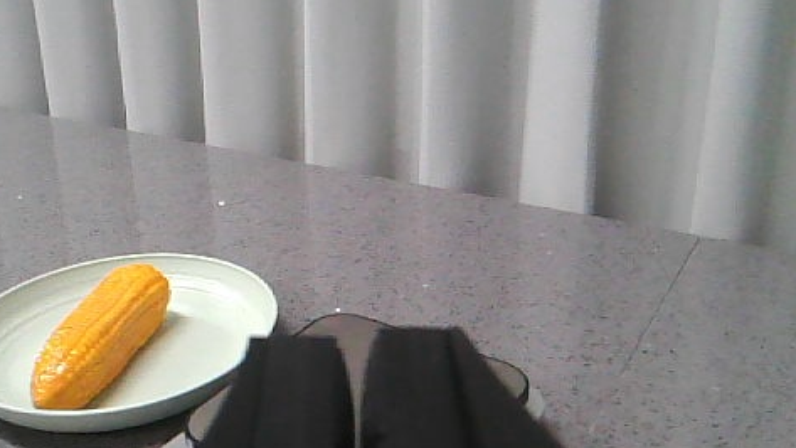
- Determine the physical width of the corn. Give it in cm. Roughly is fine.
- approx. 5 cm
